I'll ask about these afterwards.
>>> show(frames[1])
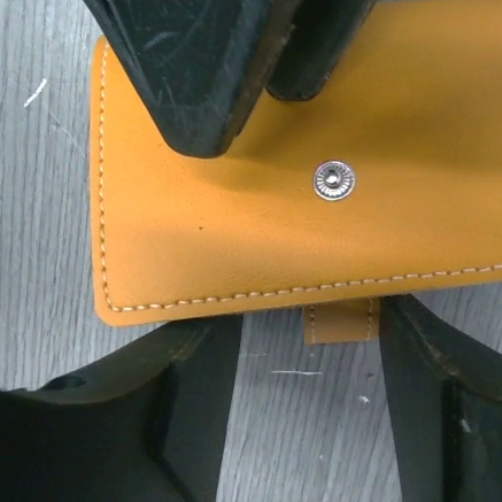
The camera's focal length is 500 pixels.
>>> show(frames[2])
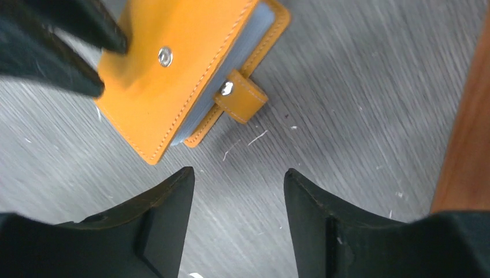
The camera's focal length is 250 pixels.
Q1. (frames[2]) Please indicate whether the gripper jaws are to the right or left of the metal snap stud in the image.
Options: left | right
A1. right

